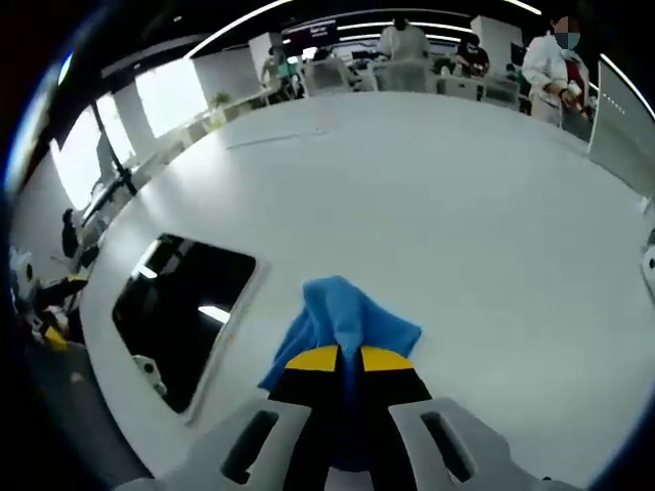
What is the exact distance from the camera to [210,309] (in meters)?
0.15

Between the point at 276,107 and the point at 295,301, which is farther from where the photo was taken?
the point at 276,107

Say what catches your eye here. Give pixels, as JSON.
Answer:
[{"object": "mirror", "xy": [179, 312]}]

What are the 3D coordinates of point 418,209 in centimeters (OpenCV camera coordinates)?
(7.8, -4.1, 20.1)

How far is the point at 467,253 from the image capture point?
0.16m

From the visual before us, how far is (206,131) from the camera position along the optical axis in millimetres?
3339

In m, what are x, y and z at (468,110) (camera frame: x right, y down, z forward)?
(0.403, -0.437, 0.481)

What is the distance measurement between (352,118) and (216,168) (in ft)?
1.10

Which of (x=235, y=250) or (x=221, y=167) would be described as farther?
(x=221, y=167)

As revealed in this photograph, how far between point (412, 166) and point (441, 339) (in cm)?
22.1

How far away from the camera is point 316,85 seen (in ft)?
5.33

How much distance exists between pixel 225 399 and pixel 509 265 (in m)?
0.24

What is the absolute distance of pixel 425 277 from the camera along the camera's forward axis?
151 mm

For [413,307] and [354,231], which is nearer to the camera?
[413,307]

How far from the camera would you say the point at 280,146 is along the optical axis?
15.08 inches

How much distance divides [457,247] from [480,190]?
0.10 meters

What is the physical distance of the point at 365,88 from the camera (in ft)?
5.82

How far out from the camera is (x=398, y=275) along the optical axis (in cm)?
15.6
